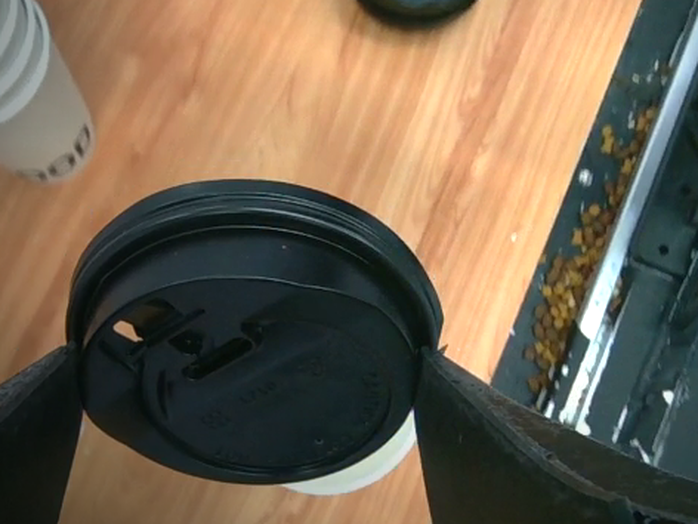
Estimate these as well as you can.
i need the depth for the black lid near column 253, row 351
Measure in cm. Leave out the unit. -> 13.2
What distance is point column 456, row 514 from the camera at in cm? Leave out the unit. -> 11.8
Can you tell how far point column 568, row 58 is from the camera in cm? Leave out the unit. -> 43.9
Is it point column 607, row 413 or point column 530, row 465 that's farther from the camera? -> point column 607, row 413
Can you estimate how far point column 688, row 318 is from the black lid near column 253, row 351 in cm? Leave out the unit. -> 33.8
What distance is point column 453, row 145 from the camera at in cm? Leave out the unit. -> 42.1
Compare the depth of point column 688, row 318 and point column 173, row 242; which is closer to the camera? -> point column 173, row 242
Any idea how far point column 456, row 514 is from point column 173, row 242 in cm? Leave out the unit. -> 7.4
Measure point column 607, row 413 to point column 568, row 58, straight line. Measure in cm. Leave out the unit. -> 22.4
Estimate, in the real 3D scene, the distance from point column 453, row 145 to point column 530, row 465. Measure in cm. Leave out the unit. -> 34.8
